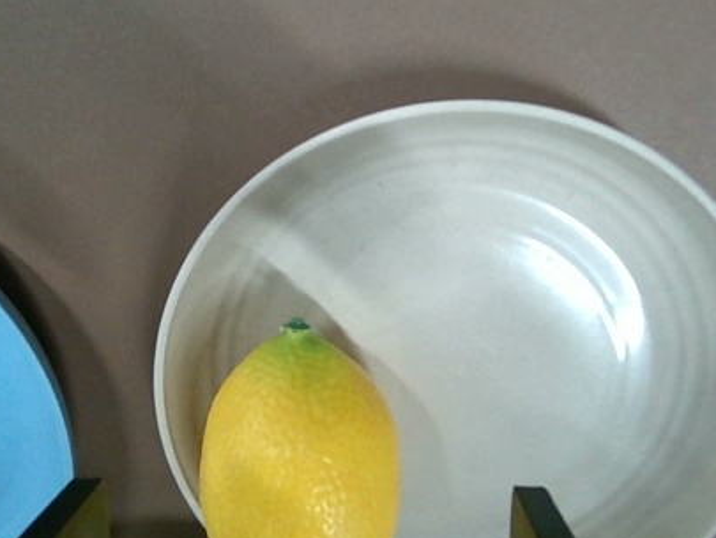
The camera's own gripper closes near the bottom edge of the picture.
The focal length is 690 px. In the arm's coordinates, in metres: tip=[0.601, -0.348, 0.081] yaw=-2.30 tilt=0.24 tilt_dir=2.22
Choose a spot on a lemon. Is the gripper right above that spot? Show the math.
Lemon: at (299, 466)
Where the gripper would land: (321, 448)
Offset right in the image ≈ -0.006 m
Offset up in the image ≈ -0.004 m
Image right, in the arm's axes = (cos(yaw), sin(yaw)) = (cos(-2.30), sin(-2.30)) = (-0.666, -0.746)
Image up, in the arm's axes = (-sin(yaw), cos(yaw)) = (0.746, -0.666)
Move = offset right × image right + offset up × image up = -0.006 × (-0.666, -0.746) + (-0.004) × (0.746, -0.666) = (0.001, 0.007) m
Goal = tip + move = (0.601, -0.348) + (0.001, 0.007) = (0.602, -0.341) m
Length of the move = √(0.001² + 0.007²) = 0.007 m
Lined up (within 0.02 m)? 0.007 < 0.02, so yes
